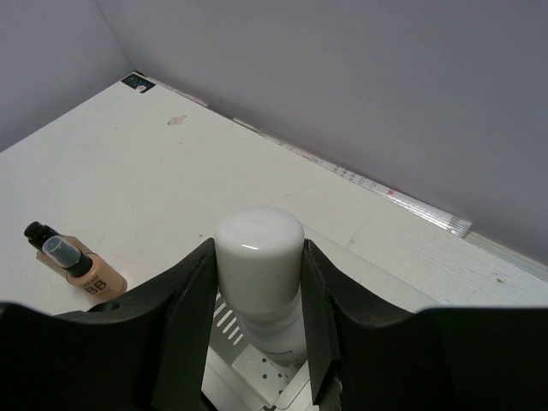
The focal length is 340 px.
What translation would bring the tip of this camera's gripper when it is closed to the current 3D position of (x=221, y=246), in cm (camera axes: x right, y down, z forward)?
(-1.3, -0.4, -2.7)

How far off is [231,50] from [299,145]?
0.156m

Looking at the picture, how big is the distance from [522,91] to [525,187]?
8.5cm

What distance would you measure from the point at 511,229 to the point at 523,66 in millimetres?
156

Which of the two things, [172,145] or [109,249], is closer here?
[109,249]

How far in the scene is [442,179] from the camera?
332 mm

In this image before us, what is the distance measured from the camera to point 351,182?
396 millimetres

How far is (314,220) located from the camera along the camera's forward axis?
0.373 meters

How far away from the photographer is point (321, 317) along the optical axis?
0.078 metres

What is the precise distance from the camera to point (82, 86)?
2.390 feet

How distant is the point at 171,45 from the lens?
56.6 centimetres

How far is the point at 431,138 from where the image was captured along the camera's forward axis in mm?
309

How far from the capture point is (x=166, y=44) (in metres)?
0.577

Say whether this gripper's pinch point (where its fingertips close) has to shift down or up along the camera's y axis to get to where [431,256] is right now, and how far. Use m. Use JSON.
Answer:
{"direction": "down", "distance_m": 0.027}

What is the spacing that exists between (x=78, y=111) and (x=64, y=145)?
0.116 metres

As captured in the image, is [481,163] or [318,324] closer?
[318,324]

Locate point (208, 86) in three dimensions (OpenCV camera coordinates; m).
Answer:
(-0.112, -0.210, 0.568)

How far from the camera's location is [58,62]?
2.232 ft

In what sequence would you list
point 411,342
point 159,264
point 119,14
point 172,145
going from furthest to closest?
point 119,14
point 172,145
point 159,264
point 411,342

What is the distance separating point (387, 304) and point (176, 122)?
0.550 metres

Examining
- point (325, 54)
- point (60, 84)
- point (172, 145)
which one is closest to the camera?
point (325, 54)

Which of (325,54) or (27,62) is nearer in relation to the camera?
(325,54)

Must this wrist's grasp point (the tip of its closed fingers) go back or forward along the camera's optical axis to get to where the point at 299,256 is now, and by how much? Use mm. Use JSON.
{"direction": "back", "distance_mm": 23}

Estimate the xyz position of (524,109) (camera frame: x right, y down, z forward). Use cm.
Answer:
(17.7, -7.2, 23.4)

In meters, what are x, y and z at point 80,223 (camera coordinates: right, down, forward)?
(-0.266, 0.017, 0.458)

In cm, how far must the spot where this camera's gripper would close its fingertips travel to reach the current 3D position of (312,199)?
25.1
